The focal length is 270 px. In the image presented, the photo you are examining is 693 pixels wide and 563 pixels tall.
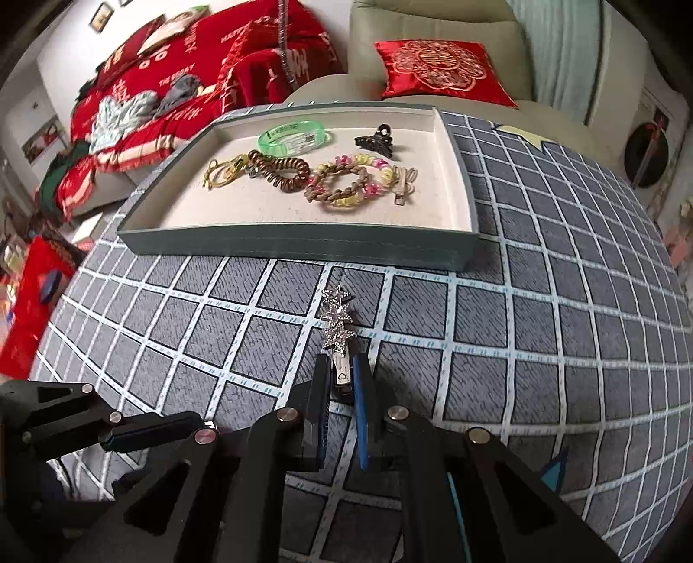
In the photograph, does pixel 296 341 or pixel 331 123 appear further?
pixel 331 123

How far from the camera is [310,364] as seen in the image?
13.6cm

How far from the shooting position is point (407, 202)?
18.9cm

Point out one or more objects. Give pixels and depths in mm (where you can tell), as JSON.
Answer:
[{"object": "brown coil tie", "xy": [282, 171]}, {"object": "grey-green tray", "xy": [299, 243], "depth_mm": 157}, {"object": "red cushion", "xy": [438, 69]}, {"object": "green bangle", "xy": [295, 134]}, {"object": "pink-yellow coil ring", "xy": [347, 186]}, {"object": "silver star hair clip", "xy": [337, 314], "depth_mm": 148}]

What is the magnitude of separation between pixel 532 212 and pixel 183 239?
284 millimetres

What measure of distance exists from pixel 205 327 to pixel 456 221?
0.603ft

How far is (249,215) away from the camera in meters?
0.200

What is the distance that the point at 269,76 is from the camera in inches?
23.59

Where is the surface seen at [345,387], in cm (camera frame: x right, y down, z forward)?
(0.3, 4.3, 12.1)

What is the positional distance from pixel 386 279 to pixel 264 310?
0.076 meters

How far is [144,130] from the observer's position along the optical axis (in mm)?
836

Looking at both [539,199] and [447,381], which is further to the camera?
[539,199]

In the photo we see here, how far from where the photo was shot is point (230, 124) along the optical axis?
27.9cm

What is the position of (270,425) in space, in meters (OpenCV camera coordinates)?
(-0.021, 0.040, 0.074)

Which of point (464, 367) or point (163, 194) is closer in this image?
point (464, 367)

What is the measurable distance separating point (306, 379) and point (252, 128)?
0.315 meters

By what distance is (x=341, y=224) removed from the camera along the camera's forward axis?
13.7 cm

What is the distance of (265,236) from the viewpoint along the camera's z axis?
15.6 cm
